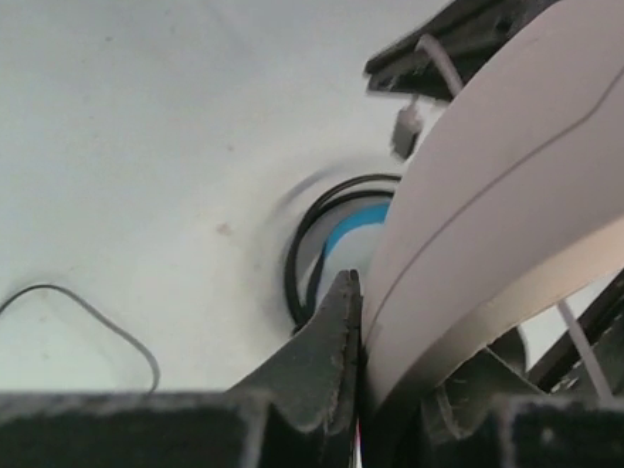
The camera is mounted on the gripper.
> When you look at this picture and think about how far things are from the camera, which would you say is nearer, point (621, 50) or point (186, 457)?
point (186, 457)
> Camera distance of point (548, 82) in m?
0.082 m
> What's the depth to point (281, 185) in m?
0.535 m
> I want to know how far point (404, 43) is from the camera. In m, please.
0.313 m
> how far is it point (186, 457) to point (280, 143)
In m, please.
0.517 m
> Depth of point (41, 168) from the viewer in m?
0.502 m
